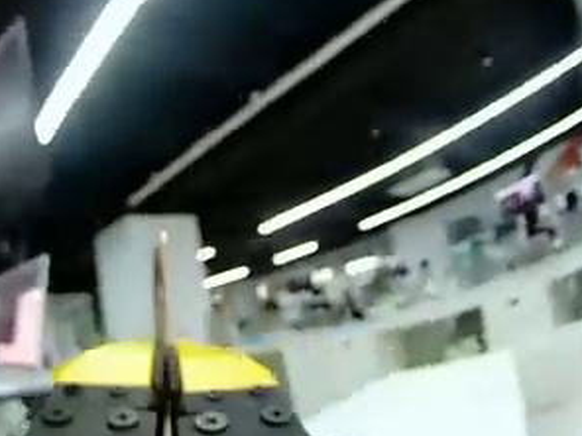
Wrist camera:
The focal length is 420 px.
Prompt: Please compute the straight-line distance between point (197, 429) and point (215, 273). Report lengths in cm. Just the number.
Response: 557.2

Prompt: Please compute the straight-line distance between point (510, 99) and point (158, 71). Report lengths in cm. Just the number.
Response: 373.5

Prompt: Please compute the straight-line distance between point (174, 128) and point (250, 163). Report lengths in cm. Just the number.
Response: 108.2

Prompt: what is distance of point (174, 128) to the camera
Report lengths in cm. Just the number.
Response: 354.7

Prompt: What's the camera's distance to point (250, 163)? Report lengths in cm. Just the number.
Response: 441.7

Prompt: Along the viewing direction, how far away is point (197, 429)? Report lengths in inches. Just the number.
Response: 2.8

